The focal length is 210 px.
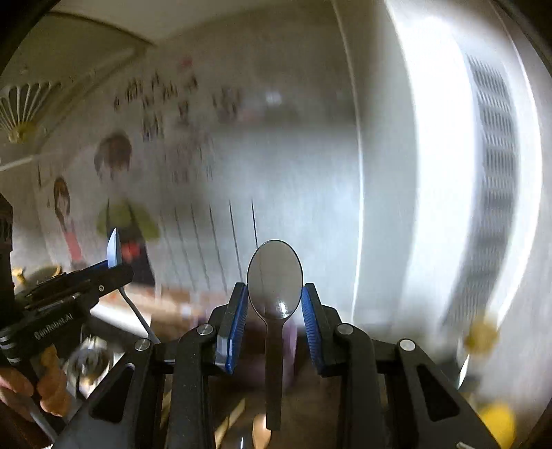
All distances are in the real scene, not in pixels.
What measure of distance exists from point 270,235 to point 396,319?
25.6 cm

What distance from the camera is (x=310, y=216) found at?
1.171 ft

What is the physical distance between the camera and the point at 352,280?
1.273 ft

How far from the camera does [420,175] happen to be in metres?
0.13

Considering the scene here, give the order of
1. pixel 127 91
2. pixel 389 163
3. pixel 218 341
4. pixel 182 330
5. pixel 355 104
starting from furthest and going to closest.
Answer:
pixel 182 330, pixel 127 91, pixel 355 104, pixel 389 163, pixel 218 341

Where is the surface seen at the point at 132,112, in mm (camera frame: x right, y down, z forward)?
(-310, -266, 328)

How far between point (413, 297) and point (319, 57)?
1.199 ft

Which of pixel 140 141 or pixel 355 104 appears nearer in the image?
pixel 355 104

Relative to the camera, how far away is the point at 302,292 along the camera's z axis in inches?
4.73

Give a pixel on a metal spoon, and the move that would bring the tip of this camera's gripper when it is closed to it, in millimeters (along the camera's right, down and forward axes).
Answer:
(274,275), offset (-1, -12, -4)

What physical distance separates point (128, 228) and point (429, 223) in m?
0.57

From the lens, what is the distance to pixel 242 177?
35.1 cm

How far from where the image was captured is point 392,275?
0.637 feet

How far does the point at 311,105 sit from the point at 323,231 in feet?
0.70

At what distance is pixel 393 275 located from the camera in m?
0.19

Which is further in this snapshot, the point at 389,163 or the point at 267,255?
the point at 389,163

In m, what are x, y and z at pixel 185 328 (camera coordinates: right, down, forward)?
(-0.223, 0.234, 0.463)

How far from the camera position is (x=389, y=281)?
0.20 m
